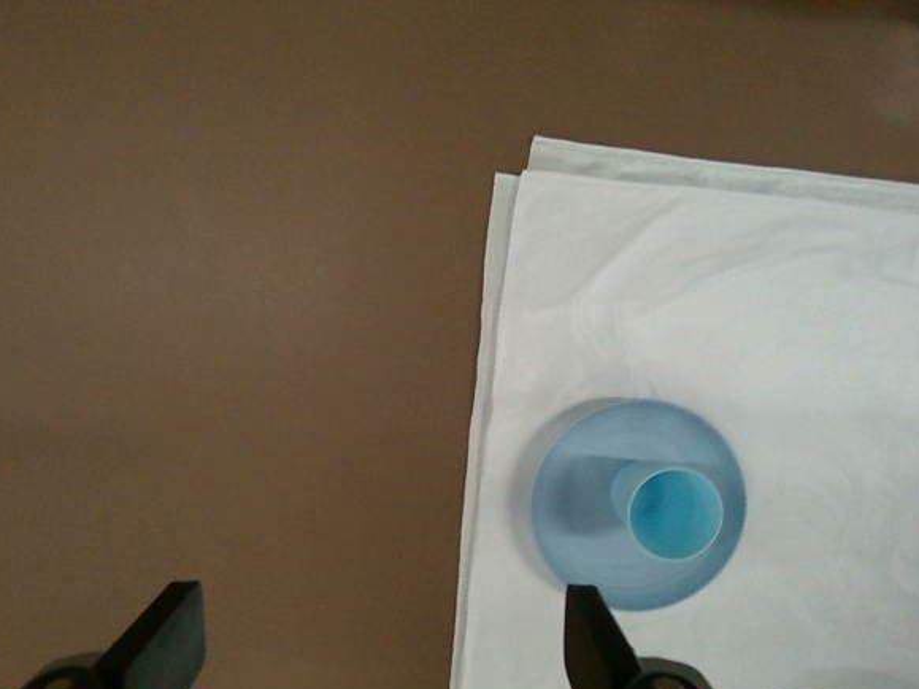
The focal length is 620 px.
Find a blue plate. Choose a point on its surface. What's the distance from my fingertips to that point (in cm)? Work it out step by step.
Where the fingertips would meet: pixel (383, 620), depth ≈ 16.4 cm
Blue plate: pixel (588, 546), depth ≈ 57.3 cm
Forward = object depth − fingertip depth = 57.3 − 16.4 = 40.9 cm
Right of the fingertips ≈ 16.5 cm
Down from the fingertips ≈ 8.6 cm
Total distance = √(forward² + right² + down²) = √(40.9² + 16.5² + 8.6²) = 44.9 cm
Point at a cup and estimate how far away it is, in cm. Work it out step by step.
Pixel: (669, 504)
Edges: (615, 511), (722, 511)
Apparent size = 722 − 615 = 107 px
True size ≈ 8.5 cm
Depth = focal length × true size ÷ apparent size = 620 × 8.5 ÷ 107 = 49.3 cm
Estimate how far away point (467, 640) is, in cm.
58.3
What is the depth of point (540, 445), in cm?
57.2
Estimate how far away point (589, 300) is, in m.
0.561
